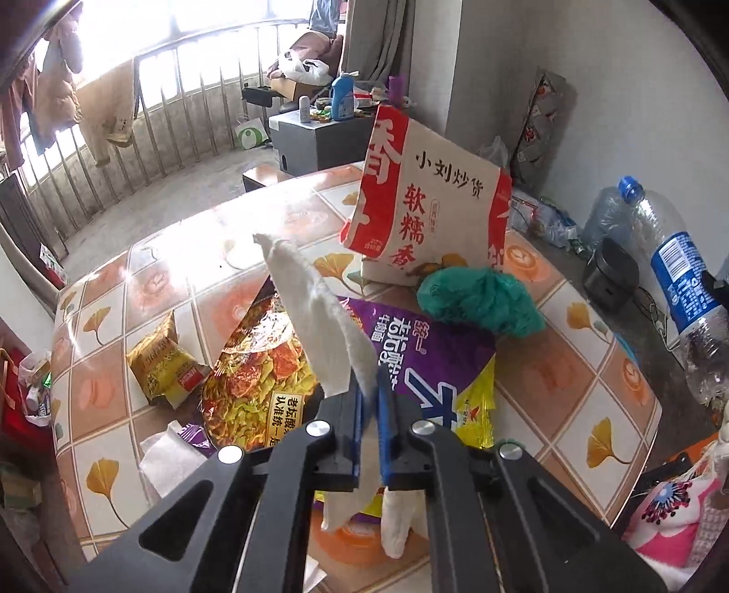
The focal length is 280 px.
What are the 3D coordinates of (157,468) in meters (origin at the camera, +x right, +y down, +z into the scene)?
(-0.162, 0.126, 0.146)

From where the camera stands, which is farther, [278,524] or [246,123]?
[246,123]

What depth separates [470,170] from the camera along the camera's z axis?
0.229 metres

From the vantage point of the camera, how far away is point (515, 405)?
197 mm

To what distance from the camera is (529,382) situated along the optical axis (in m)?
0.210

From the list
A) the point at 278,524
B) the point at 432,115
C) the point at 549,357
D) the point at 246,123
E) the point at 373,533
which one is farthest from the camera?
the point at 246,123

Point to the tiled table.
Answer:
(615, 388)

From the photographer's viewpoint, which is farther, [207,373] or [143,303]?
[143,303]

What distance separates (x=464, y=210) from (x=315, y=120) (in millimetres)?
921

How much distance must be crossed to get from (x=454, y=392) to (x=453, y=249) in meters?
0.123

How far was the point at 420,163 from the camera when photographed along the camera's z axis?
207 millimetres

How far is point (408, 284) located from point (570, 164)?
61.83 inches

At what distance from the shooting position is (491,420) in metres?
0.190

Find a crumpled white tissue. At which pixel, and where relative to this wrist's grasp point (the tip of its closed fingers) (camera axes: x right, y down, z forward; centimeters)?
[319, 319], offset (-2.0, -2.9, -0.8)

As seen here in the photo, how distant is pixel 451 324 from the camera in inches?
9.20

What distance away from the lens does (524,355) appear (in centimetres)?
22.6

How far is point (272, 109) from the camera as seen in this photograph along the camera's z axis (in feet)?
5.551

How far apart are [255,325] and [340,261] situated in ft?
0.371

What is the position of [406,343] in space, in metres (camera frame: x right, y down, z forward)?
(0.032, 0.028, 0.216)
